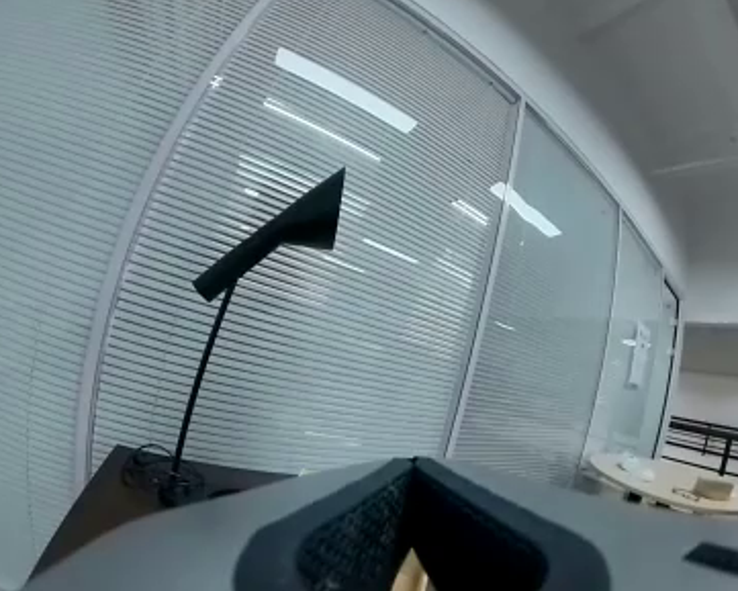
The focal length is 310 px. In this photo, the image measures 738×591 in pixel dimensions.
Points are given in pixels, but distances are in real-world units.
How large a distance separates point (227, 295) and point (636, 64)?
3.046 metres

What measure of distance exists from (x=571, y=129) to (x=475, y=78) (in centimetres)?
71.8

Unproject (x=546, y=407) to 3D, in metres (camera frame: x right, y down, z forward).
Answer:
(0.822, 0.526, 1.237)

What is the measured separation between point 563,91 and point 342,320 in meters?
1.761

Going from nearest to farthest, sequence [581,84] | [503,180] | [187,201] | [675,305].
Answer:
[187,201], [503,180], [581,84], [675,305]

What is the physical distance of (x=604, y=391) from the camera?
149.1 centimetres

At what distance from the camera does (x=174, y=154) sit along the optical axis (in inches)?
27.10

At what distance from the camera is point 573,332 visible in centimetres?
132.6

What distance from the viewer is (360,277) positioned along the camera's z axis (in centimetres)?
88.0

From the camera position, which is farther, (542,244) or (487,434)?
(542,244)

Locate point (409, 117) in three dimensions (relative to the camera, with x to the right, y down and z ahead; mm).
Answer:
(125, -601, 961)

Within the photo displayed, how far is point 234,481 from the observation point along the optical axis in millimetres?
573

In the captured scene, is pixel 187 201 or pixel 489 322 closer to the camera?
pixel 187 201

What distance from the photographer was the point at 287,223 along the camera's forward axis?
0.493 m

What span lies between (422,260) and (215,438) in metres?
0.776

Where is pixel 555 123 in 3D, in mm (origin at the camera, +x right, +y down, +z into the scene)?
(899, -880, 1272)

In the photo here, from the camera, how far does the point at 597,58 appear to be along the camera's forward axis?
165.1 centimetres

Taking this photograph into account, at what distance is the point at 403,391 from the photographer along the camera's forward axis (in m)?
0.925

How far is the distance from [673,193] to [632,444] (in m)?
2.579

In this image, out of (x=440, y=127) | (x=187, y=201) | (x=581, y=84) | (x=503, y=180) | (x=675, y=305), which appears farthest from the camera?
(x=675, y=305)

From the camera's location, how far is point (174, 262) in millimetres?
694

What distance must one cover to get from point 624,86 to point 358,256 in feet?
9.034

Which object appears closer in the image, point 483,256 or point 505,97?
point 483,256
